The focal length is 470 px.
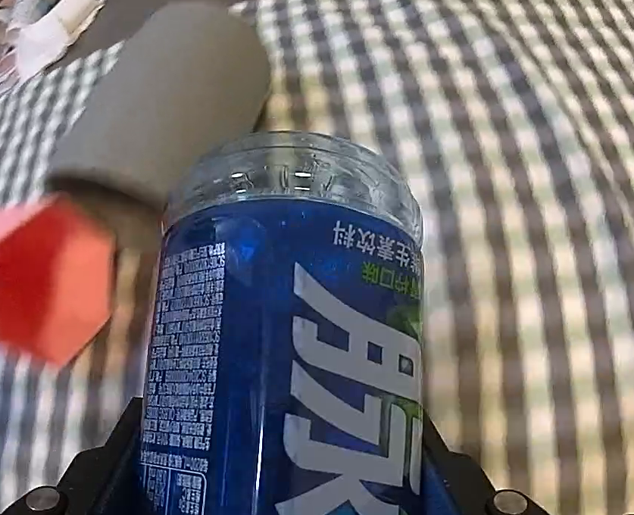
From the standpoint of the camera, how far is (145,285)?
19.1 centimetres

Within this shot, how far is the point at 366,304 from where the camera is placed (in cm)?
8.9

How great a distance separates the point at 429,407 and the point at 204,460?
0.308ft

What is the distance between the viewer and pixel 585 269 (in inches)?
6.32

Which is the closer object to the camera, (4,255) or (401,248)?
(401,248)

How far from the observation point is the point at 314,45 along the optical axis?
23.7 centimetres

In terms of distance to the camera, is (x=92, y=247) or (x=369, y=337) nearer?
(x=369, y=337)

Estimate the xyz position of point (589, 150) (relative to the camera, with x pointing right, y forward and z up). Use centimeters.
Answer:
(12.0, 17.6, 4.8)

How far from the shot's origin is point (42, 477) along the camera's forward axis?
0.520 ft

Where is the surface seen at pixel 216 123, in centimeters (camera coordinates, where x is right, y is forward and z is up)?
(-3.6, 16.5, 5.0)

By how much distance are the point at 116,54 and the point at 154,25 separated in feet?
0.44

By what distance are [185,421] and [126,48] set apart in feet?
0.53

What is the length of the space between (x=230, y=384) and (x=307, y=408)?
1.4 cm

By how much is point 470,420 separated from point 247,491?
95mm

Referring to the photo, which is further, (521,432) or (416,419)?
(521,432)

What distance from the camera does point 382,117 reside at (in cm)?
20.8

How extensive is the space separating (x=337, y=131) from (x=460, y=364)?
0.384 ft

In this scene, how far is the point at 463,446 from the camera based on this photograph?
0.454ft

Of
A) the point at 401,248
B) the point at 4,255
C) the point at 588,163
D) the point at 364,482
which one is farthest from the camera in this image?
the point at 588,163

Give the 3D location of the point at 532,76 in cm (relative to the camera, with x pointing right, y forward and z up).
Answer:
(10.4, 19.7, 8.8)

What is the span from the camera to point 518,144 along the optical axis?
0.19m

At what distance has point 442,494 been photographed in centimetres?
7.9

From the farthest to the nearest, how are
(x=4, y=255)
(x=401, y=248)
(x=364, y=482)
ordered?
1. (x=4, y=255)
2. (x=401, y=248)
3. (x=364, y=482)
